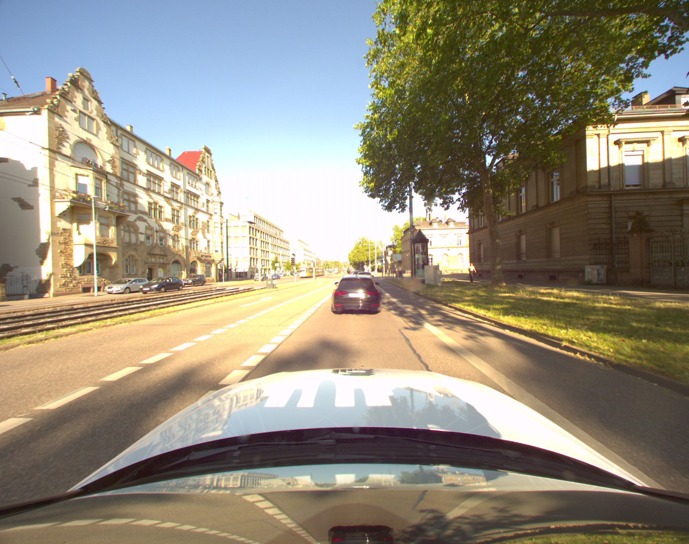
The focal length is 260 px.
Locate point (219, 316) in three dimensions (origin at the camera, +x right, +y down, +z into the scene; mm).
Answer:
(-4572, 1599, 9079)

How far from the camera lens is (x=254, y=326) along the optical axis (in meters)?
7.31

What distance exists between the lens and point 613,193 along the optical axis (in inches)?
591

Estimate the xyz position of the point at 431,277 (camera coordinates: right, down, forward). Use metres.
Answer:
(6.63, 0.56, 20.74)

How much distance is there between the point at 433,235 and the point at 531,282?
133 feet

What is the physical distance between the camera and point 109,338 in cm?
602

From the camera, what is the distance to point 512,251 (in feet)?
74.5

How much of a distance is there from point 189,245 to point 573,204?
47353 millimetres

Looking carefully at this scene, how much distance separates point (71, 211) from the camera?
78.3 ft

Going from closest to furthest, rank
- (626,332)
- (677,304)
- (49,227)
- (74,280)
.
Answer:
(626,332), (677,304), (49,227), (74,280)

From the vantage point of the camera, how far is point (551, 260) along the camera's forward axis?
18151 millimetres

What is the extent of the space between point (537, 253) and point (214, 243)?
49.0 meters

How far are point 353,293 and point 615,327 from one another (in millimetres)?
6473

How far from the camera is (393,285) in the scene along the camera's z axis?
25581mm

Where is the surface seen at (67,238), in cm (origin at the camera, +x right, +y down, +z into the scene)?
(-2564, -284, 2346)

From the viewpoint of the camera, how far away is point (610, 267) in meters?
14.1

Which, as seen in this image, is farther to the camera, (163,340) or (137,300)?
(137,300)

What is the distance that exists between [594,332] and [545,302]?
14.4 ft

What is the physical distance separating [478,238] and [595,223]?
13.7 meters

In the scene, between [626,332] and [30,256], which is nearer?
[626,332]

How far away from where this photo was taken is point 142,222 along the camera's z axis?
106ft

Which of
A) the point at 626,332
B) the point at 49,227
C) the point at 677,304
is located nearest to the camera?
the point at 626,332

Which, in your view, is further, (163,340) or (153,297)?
(153,297)
